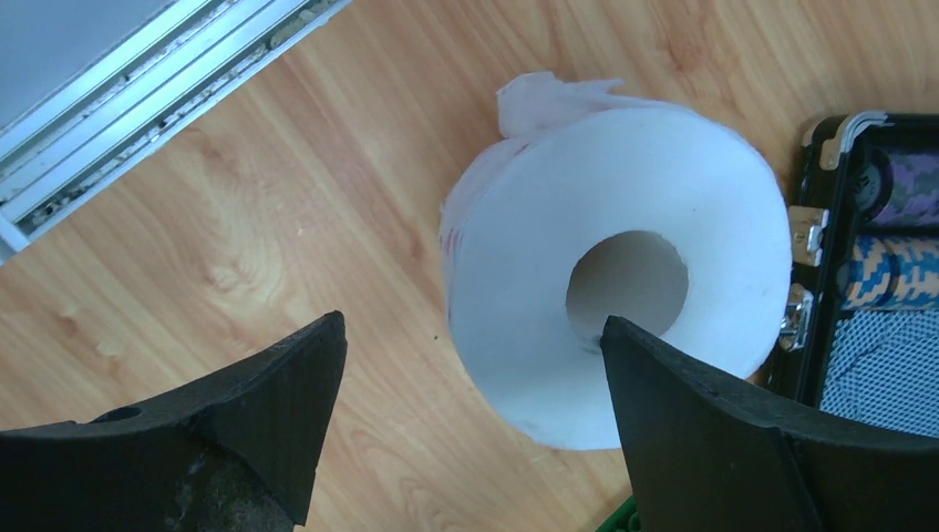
<question>In this image, how far are the gripper's fingertips from the white roll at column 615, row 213? Measure in mm.</question>
<answer>The white roll sits 54 millimeters from the gripper's fingertips.</answer>
